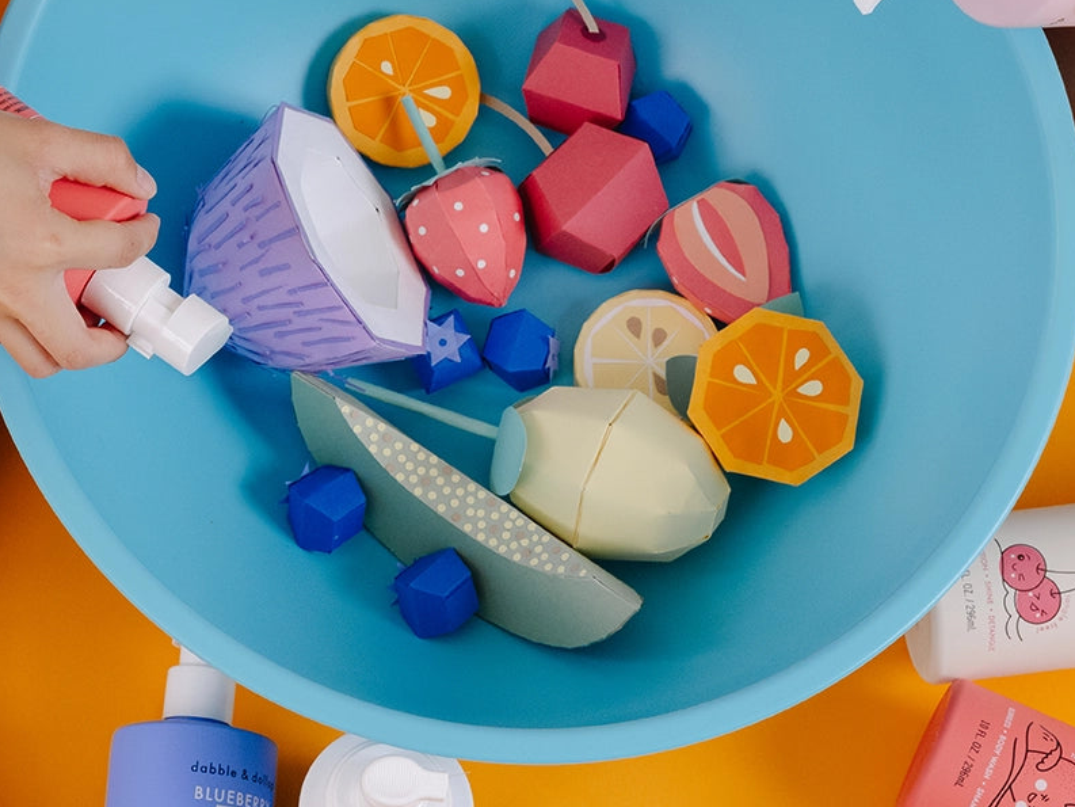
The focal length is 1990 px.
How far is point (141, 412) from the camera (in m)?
0.744
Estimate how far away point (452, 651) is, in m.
0.760
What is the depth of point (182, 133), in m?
0.817
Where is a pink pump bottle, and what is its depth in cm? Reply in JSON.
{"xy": [73, 198], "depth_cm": 63.4}
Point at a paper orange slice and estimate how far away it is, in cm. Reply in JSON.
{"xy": [774, 395], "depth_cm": 75.5}
